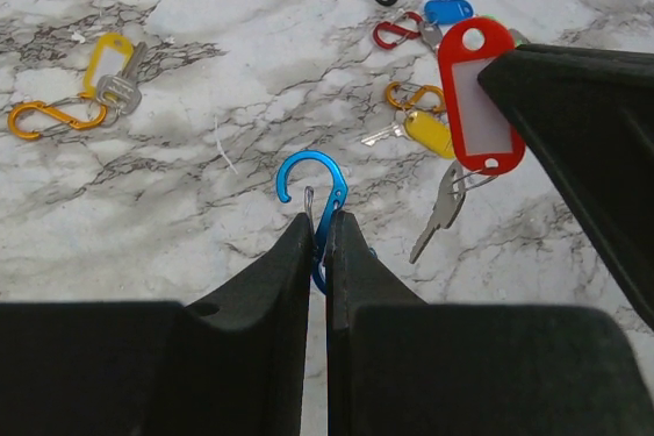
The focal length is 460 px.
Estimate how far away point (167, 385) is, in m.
0.030
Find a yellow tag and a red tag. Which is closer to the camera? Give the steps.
Yellow tag: at (114, 49), depth ≈ 28.8 cm
Red tag: at (488, 148), depth ≈ 13.9 cm
Depths: 13.9 < 28.8
Answer: red tag
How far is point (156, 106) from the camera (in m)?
0.291
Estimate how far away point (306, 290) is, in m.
0.084
